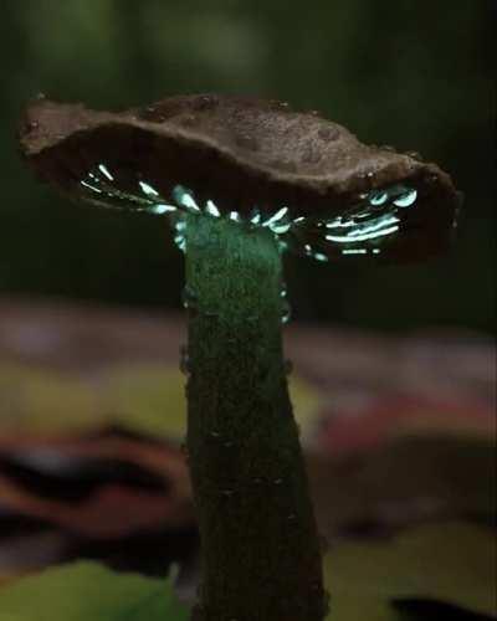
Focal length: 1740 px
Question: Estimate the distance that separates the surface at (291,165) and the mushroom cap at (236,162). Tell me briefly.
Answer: Estimated: 0.9 cm.

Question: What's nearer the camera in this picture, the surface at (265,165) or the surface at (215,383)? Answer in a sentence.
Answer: It looks like the surface at (265,165) is nearer.

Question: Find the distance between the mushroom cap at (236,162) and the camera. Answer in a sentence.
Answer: Its depth is about 18.7 cm.

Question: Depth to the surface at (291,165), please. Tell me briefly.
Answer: 19.3 cm from the camera.

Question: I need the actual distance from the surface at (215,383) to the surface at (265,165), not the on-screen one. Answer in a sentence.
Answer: My estimate is 4.1 cm.

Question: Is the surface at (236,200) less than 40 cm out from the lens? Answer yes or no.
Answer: yes

